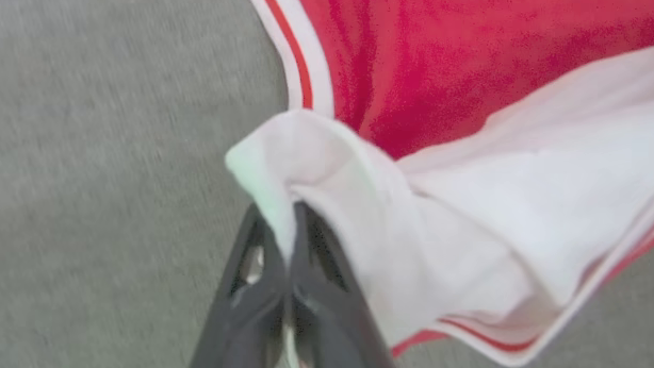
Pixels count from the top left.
> Let me know the depth of point <308, 2>. Give it in millimetres.
about 172 millimetres
> From this vantage point, how far off is point <505, 31> (millimetres)?
about 173 millimetres
> How far away from the viewer does point <198, 212> sit (millimetres)?
about 190 millimetres
> From point <459, 92>, how far is point <198, 212> (millimetres)?
about 100 millimetres
> Tell me the distance between point <505, 31> and point <308, 2>. Give it in millimetres.
about 66 millimetres
> I need the actual distance from point <280, 21> to point <519, 67>, not the on-screen one. Give it in millimetres.
about 80 millimetres
> From the camera, how far is point <459, 92> (millimetres)?
about 174 millimetres
> Work out how far point <519, 67> is from the camera's viewpoint. Give it in millimetres.
about 174 millimetres
